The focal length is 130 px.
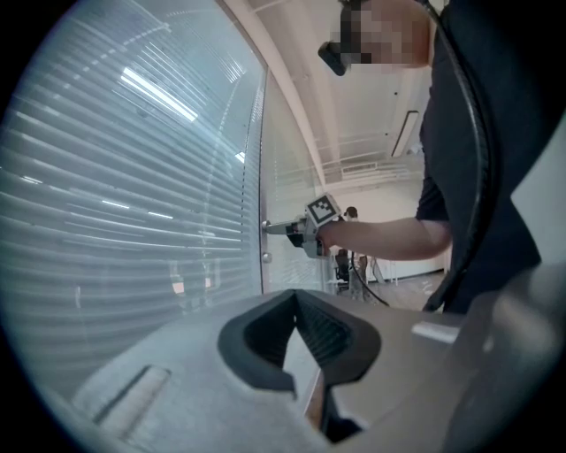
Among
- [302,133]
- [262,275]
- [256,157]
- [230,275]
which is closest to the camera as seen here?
[230,275]

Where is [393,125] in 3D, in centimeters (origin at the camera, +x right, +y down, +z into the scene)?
(208.2, -194.2, 183.2)

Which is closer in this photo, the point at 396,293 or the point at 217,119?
the point at 217,119

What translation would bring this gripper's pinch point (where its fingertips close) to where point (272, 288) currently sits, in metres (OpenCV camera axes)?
(-0.052, 0.153, 0.291)

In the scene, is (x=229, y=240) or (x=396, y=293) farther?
(x=396, y=293)

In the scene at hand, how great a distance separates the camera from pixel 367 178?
2.983 m

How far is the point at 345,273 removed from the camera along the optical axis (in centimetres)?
245.6

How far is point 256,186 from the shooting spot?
418 mm

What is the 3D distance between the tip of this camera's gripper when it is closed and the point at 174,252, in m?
0.208

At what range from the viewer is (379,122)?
1.863 meters

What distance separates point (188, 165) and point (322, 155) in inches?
127.23

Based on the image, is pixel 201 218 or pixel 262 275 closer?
pixel 201 218

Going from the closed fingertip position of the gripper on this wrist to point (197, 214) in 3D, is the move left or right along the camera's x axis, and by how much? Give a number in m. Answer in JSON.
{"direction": "left", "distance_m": 0.182}

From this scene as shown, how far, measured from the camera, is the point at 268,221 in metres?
0.394

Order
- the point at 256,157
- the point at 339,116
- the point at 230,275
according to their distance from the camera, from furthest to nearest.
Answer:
the point at 339,116, the point at 256,157, the point at 230,275

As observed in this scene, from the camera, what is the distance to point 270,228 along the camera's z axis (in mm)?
368

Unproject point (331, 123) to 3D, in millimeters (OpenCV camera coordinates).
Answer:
(821, -1862, 2055)

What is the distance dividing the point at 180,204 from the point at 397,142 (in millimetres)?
2865

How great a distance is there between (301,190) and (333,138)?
2.272m

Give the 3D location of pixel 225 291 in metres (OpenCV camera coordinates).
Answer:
(-0.134, 0.149, 0.262)

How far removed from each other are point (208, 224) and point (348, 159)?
3.583 m

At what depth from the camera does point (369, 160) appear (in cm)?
290.5

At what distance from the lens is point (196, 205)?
23.4 centimetres

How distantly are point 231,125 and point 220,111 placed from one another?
5.3 cm

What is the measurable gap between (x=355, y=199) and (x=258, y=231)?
3529 millimetres

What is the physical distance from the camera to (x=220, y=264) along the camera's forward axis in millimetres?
265

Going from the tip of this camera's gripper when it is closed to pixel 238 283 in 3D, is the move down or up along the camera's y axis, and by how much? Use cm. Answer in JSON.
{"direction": "down", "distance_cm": 9.0}
